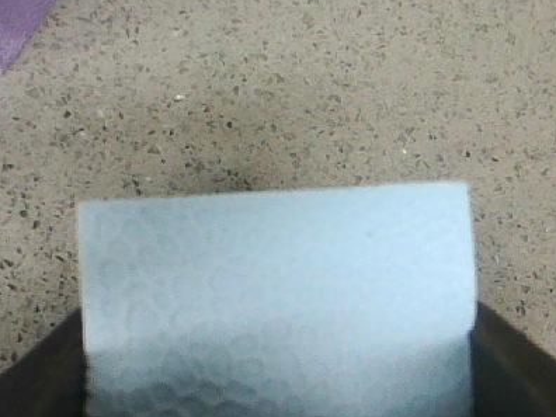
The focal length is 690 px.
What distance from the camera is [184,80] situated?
246mm

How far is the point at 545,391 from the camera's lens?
0.282 ft

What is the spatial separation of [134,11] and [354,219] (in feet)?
0.570

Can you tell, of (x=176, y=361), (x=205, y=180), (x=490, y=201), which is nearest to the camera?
(x=176, y=361)

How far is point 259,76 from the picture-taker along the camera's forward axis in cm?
25.3

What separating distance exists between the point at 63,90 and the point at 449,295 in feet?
0.563

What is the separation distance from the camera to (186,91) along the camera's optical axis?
0.245m

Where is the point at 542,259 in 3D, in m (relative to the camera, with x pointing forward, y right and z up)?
(0.261, 0.100, -0.019)

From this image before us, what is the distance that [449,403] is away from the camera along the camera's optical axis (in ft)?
0.335

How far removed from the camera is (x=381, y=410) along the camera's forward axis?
0.331 ft

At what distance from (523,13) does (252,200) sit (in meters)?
0.231

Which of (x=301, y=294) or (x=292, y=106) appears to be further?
(x=292, y=106)

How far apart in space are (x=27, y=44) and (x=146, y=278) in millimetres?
165

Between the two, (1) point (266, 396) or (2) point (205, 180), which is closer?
(1) point (266, 396)

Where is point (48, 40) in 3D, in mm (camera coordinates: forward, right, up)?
(238, -79, 58)

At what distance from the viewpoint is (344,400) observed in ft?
0.329

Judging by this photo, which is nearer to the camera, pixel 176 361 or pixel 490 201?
pixel 176 361

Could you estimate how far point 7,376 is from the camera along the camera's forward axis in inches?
3.51

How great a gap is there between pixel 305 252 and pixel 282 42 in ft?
0.562

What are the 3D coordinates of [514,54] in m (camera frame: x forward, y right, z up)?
(0.283, 0.098, 0.064)

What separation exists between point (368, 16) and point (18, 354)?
17.6 cm

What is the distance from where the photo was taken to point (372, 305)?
0.102 meters

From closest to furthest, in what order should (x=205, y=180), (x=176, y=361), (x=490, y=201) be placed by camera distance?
(x=176, y=361)
(x=205, y=180)
(x=490, y=201)
